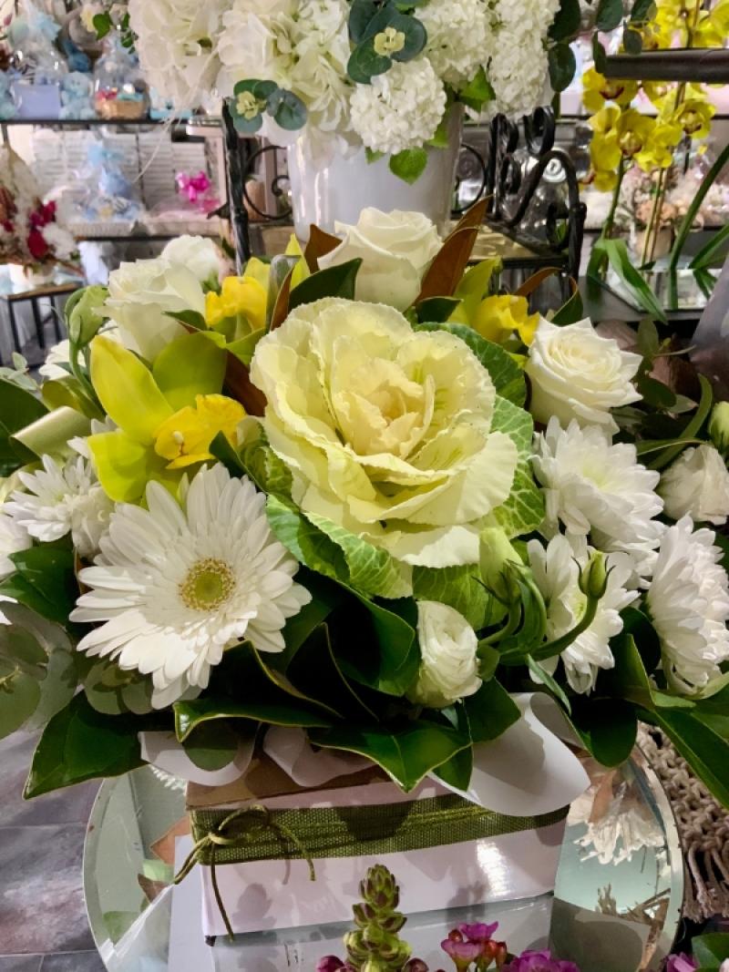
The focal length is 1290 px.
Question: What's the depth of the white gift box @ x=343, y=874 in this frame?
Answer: The white gift box @ x=343, y=874 sits about 673 millimeters away.

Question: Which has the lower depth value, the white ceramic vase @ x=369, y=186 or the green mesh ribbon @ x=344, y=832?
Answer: the green mesh ribbon

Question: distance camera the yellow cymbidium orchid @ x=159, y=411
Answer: Depth: 604 millimeters.

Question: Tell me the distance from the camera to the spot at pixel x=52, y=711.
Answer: Roughly 606 millimeters from the viewpoint.

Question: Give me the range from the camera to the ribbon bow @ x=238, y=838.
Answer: Roughly 644 millimeters from the viewpoint.

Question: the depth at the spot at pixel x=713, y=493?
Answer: Around 658 millimeters.

